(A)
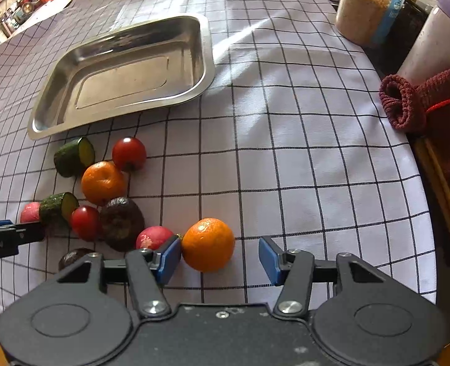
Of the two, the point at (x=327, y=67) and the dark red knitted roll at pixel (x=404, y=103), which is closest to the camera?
the dark red knitted roll at pixel (x=404, y=103)

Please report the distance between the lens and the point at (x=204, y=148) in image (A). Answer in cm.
about 22.5 centimeters

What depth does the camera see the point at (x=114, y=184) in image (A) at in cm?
about 18.9 centimeters

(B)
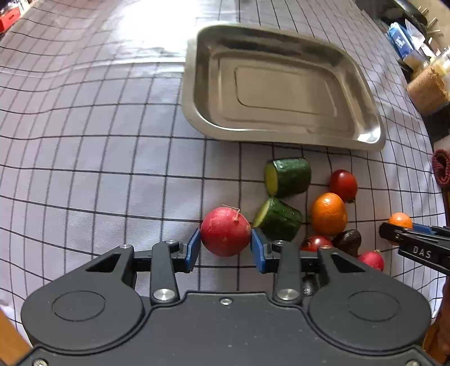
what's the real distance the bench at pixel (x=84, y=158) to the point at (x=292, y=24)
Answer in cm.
about 40.2 centimeters

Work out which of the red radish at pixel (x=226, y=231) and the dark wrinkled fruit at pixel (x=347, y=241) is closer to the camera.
the red radish

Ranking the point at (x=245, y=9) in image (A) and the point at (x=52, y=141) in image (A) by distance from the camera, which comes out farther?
the point at (x=245, y=9) in image (A)

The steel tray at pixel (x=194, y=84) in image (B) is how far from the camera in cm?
about 18.8 centimeters

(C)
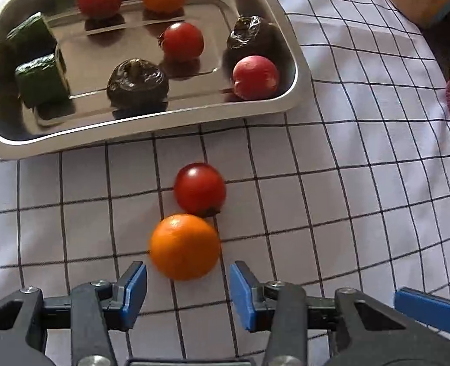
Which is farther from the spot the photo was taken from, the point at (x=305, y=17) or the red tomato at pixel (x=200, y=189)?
the point at (x=305, y=17)

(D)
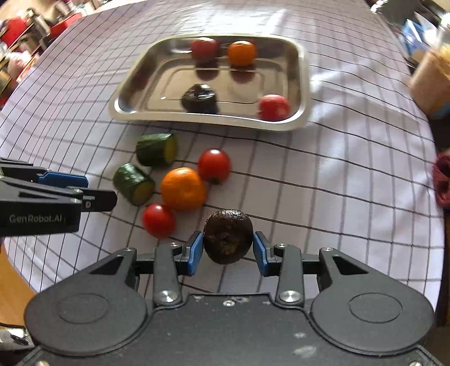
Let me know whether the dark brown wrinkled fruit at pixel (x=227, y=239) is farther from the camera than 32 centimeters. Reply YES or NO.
NO

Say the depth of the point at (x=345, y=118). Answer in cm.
about 23.2 centimeters

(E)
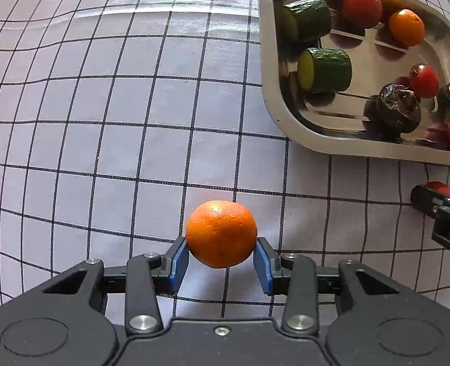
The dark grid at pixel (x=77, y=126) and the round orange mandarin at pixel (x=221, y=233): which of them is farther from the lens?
the dark grid

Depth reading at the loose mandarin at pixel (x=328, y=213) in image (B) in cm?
about 17.5 centimeters

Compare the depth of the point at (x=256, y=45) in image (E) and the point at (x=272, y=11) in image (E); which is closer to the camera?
the point at (x=272, y=11) in image (E)

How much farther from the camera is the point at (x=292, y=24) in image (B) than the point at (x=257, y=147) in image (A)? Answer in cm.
7.7 centimeters

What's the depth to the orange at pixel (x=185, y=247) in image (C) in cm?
about 18.5 centimeters

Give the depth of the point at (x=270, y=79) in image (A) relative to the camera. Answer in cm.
about 25.2 centimeters

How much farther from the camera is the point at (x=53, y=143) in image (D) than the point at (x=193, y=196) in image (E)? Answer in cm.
8.3 centimeters

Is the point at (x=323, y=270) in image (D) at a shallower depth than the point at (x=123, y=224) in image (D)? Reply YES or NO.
YES

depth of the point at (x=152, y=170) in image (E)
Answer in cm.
about 18.9 centimeters

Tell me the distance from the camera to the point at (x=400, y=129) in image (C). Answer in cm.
about 28.6 centimeters

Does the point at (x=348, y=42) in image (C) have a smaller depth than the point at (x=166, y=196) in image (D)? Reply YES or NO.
NO

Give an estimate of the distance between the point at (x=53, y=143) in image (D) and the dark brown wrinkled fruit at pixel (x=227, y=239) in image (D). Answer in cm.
about 35.9 centimeters

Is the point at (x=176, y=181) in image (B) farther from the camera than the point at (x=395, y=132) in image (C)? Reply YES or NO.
NO

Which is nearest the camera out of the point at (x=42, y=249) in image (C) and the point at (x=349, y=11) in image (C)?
the point at (x=42, y=249) in image (C)

